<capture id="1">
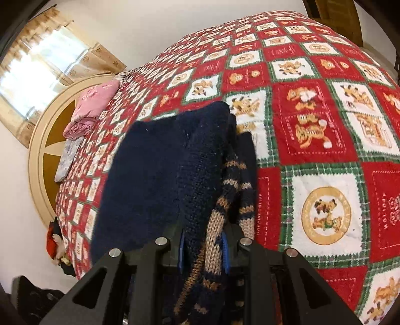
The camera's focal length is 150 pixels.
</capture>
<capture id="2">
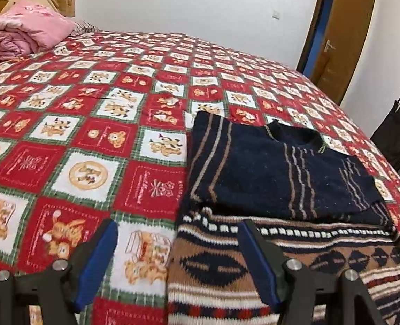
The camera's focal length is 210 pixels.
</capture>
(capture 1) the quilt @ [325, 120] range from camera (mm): 129
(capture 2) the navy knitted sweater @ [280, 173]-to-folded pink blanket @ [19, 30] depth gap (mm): 221
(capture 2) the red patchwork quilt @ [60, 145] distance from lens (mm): 265
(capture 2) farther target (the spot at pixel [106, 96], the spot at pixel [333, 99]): spot at pixel [333, 99]
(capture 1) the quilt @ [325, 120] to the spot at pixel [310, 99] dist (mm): 41
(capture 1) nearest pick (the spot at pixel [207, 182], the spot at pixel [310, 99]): spot at pixel [207, 182]
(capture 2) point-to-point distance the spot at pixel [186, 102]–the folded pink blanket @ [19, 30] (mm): 824
